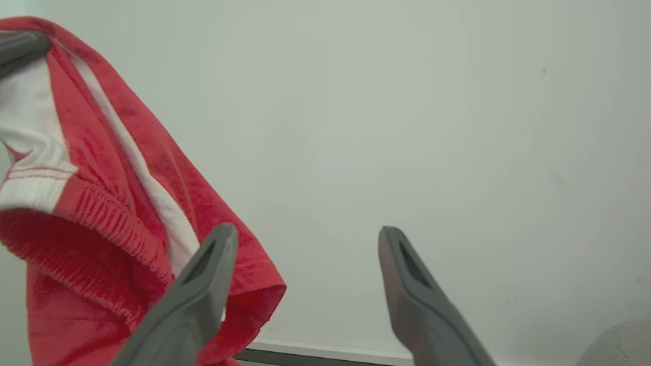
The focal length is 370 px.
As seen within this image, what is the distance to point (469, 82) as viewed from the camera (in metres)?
0.575

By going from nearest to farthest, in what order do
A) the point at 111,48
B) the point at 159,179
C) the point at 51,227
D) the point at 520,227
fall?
the point at 51,227 < the point at 159,179 < the point at 520,227 < the point at 111,48

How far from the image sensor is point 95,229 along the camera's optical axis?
0.135 meters

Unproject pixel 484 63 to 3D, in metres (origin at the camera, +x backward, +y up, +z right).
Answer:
(-0.562, 0.178, 0.238)

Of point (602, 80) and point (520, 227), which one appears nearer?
point (602, 80)

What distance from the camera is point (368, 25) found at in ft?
1.958

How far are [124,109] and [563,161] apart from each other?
0.605 metres

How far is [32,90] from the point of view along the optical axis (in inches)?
6.26

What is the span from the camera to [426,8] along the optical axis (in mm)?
566

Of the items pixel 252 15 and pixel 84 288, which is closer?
pixel 84 288

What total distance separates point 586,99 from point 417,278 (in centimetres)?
58.9

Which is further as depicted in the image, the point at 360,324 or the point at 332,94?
the point at 360,324

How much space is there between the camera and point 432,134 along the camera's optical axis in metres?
0.612

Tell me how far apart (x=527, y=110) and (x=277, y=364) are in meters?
0.750

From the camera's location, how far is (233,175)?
74.8 cm

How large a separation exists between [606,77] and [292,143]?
0.492 meters

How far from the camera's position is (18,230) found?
132 millimetres

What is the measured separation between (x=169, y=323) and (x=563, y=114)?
624 mm

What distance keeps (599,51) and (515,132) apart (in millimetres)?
146

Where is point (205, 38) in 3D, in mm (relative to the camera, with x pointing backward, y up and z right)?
(-685, 268, -223)

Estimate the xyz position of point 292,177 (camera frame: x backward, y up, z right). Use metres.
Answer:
(-0.709, 0.010, -0.065)

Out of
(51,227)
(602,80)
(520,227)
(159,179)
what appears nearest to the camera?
(51,227)

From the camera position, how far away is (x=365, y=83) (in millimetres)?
622
